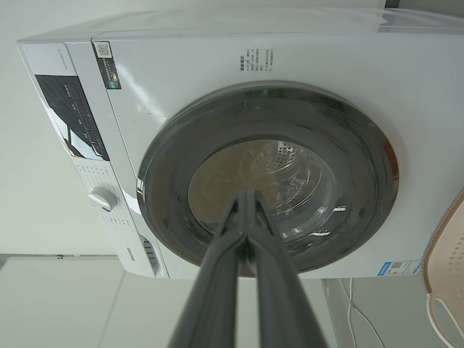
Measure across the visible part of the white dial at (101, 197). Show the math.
Actual size: about 5.3 cm
Endpoints: (92, 189), (112, 208)
Size in pixels = sqrt((112 - 92)^2 + (208 - 189)^2) = 28 px
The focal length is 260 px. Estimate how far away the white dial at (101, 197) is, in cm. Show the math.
Distance = focal length * actual size / size in pixels = 260 * 5.3 / 28 = 49.2 cm
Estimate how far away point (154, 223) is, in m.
0.523
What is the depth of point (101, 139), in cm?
44.2
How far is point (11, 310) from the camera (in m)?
1.211
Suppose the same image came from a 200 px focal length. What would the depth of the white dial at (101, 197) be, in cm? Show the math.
Distance = focal length * actual size / size in pixels = 200 * 5.3 / 28 = 37.9 cm
